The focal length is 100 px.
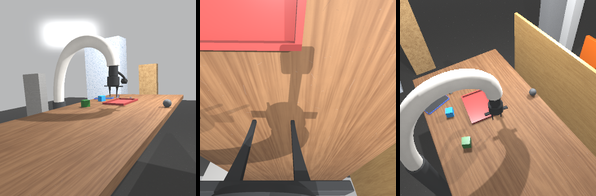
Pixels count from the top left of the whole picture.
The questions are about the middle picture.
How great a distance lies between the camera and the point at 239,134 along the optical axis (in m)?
0.253

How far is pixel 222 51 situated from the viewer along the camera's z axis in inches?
4.62

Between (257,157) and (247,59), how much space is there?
14.39 inches

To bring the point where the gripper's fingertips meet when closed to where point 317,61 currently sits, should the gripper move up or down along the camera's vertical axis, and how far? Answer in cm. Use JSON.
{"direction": "up", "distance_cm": 7.4}

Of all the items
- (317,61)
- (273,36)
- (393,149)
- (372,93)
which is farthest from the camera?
(393,149)

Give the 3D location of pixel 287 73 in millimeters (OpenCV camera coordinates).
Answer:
(-16, -35, 147)

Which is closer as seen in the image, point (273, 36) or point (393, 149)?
point (273, 36)

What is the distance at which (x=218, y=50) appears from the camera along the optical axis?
11.6cm

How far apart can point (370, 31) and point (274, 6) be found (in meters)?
0.104

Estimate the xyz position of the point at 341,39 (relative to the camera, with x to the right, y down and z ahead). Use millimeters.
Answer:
(48, -66, 125)

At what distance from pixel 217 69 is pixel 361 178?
1035 millimetres

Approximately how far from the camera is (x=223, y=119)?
206mm

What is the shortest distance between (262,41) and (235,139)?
0.891 feet

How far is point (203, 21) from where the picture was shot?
0.309 ft

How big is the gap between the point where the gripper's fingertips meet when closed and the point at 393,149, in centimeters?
65.8

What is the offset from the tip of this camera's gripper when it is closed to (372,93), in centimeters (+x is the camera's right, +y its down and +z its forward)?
(14.8, -3.4, 6.9)

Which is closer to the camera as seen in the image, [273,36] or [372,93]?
[273,36]

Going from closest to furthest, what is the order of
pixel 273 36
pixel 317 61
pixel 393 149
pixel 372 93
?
1. pixel 273 36
2. pixel 317 61
3. pixel 372 93
4. pixel 393 149

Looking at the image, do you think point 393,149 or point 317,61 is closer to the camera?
point 317,61

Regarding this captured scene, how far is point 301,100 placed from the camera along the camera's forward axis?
185 mm

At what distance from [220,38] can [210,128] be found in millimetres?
227

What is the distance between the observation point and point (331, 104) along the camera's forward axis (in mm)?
197

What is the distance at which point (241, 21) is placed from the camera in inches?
3.88

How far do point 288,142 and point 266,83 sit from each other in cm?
20.2

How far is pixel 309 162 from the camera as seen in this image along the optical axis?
0.419 m

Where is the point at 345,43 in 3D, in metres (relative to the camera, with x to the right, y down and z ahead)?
(0.054, -0.063, 0.128)
